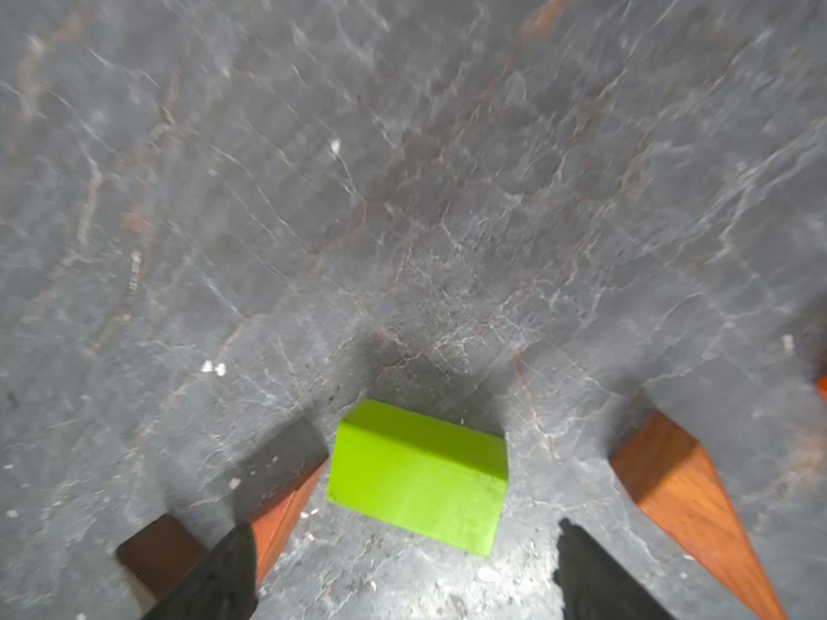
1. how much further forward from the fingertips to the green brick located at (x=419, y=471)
3.2 centimeters forward.
